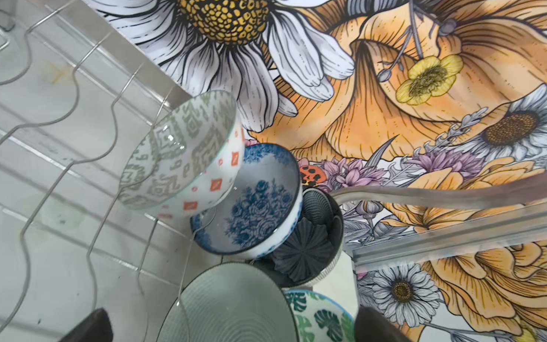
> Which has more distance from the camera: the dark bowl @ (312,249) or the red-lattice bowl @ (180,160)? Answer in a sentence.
Comparing how far the red-lattice bowl @ (180,160) and the dark bowl @ (312,249) are from the camera, the farther is the dark bowl.
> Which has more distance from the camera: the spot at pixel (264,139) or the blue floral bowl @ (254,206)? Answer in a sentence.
Comparing how far the blue floral bowl @ (254,206) and the spot at pixel (264,139) are from the camera, the farther is the spot at pixel (264,139).
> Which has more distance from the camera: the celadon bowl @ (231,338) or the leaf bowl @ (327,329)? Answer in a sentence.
Comparing how far the leaf bowl @ (327,329) and the celadon bowl @ (231,338) are from the camera, the farther is the leaf bowl.
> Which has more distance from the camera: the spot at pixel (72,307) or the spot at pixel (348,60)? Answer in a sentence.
Comparing how far the spot at pixel (348,60) and the spot at pixel (72,307) are from the camera, the farther is the spot at pixel (348,60).
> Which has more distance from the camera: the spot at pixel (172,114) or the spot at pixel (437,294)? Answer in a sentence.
Comparing how far the spot at pixel (437,294) and the spot at pixel (172,114) are from the camera, the farther is the spot at pixel (437,294).
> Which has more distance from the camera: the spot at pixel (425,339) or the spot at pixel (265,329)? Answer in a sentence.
Comparing how far the spot at pixel (265,329) and the spot at pixel (425,339) are from the camera, the farther is the spot at pixel (425,339).
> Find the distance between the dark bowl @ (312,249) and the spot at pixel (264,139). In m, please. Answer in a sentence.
The distance from the dark bowl @ (312,249) to the spot at pixel (264,139) is 0.180 metres.
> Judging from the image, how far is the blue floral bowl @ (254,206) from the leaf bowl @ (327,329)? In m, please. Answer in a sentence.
The distance from the blue floral bowl @ (254,206) to the leaf bowl @ (327,329) is 0.128 metres.
